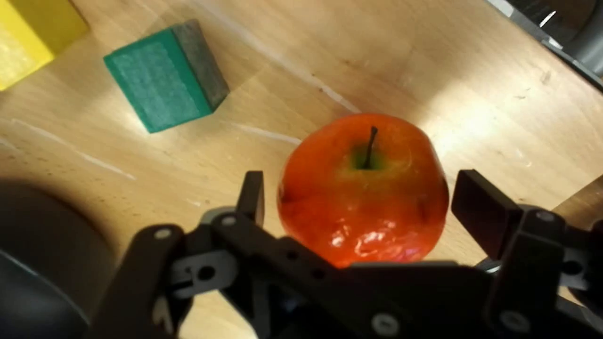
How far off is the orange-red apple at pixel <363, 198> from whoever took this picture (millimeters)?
Close to 132 millimeters.
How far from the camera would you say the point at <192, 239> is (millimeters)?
Roughly 112 millimeters.
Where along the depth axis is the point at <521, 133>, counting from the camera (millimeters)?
183 millimeters.
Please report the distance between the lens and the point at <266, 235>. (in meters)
Roughly 0.099 meters from the viewpoint.
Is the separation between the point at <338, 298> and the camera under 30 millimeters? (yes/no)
no
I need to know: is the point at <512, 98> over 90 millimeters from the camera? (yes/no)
yes
